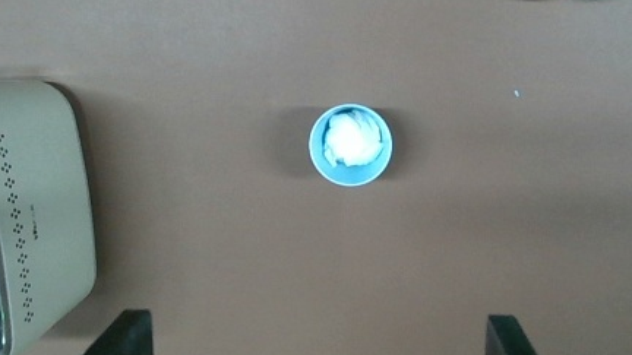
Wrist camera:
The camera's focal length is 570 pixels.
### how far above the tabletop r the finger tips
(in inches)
17.6 inches.

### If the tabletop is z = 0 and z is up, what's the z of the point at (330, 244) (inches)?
0.0 inches.

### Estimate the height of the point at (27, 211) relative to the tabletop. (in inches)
4.7 inches.

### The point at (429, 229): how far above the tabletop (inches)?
0.0 inches.

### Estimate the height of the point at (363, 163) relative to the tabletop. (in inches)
0.8 inches.

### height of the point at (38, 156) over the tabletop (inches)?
3.5 inches.

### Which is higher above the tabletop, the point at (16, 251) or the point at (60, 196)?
The point at (16, 251).

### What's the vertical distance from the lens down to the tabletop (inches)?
23.7 inches.

